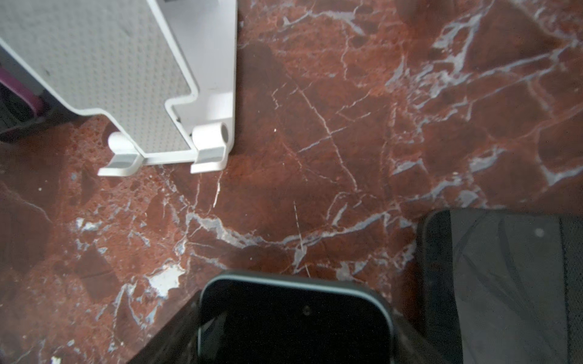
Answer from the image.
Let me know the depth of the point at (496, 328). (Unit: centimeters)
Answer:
8.2 centimeters
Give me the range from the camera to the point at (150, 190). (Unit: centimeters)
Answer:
12.6 centimeters
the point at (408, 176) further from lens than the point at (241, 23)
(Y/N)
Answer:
N
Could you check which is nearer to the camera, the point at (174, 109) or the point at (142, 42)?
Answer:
the point at (142, 42)
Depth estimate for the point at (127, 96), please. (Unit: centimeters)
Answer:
8.7 centimeters
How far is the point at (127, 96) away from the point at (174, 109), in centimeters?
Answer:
1.8 centimeters
